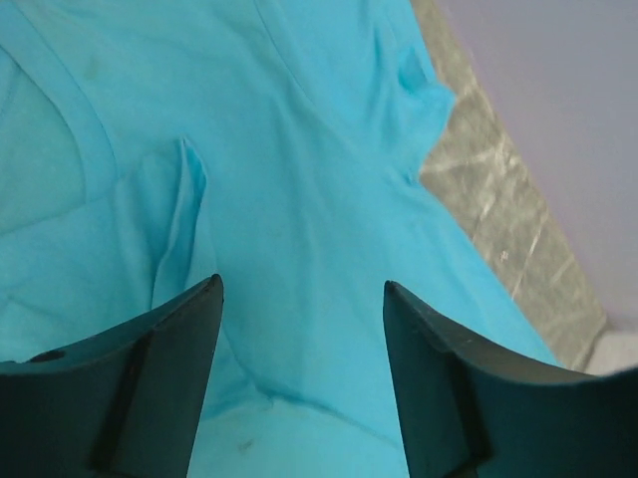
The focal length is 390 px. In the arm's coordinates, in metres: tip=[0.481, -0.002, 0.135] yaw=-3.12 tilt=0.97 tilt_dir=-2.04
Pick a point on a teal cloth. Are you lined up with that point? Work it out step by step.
Teal cloth: pixel (244, 139)
Where the gripper would land, going straight down: (205, 258)
Gap right in the image ≈ 0.026 m
Gap up in the image ≈ 0.075 m
Image right, in the arm's axes = (cos(yaw), sin(yaw)) = (cos(-3.12), sin(-3.12)) = (-1.000, -0.022)
Image up, in the arm's axes = (-sin(yaw), cos(yaw)) = (0.022, -1.000)
Move = gap right * image right + gap up * image up = 0.026 * (-1.000, -0.022) + 0.075 * (0.022, -1.000) = (-0.024, -0.076) m
New position = tip + move = (0.481, -0.002) + (-0.024, -0.076) = (0.457, -0.078) m
Distance to move = sqrt((-0.024)^2 + (-0.076)^2) = 0.080 m
Lined up (within 0.02 m)? 0.080 >= 0.02, so no
